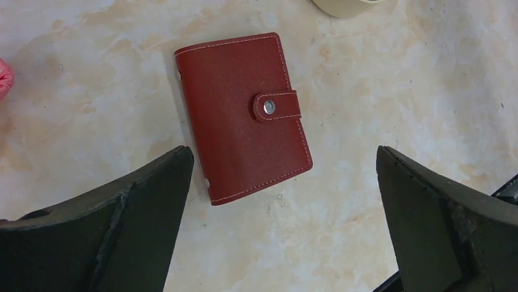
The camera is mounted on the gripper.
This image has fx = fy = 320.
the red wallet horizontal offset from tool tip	Left by 3.0 centimeters
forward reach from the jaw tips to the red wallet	6.8 centimeters
